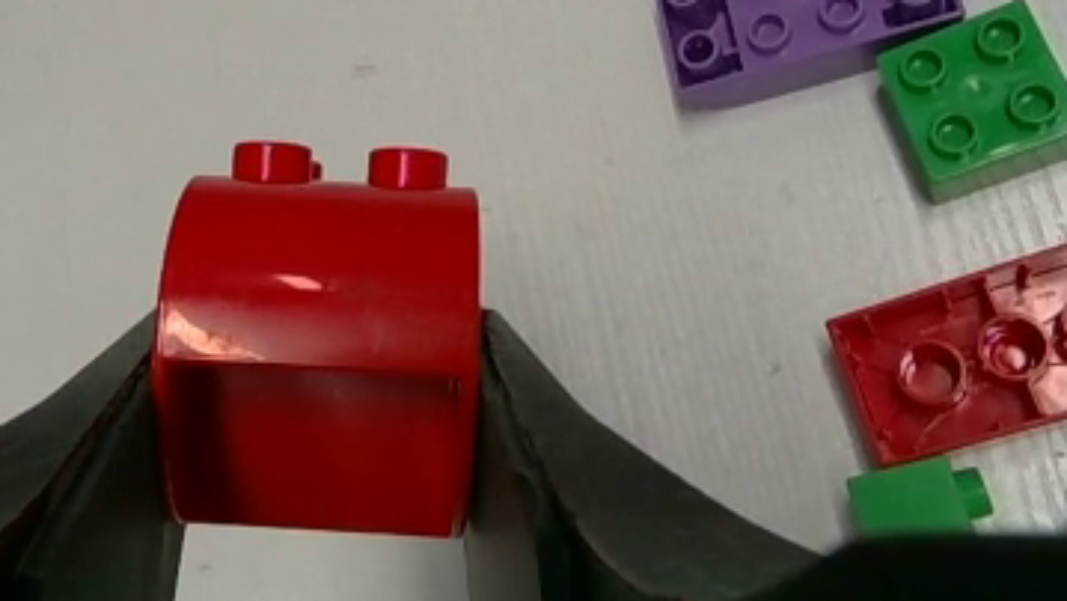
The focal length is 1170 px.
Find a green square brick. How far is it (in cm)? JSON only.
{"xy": [922, 498], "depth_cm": 22.1}
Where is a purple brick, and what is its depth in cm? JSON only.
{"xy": [798, 10], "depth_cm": 26.4}
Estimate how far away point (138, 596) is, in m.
0.108
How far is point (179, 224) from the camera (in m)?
0.121
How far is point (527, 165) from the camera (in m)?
0.305
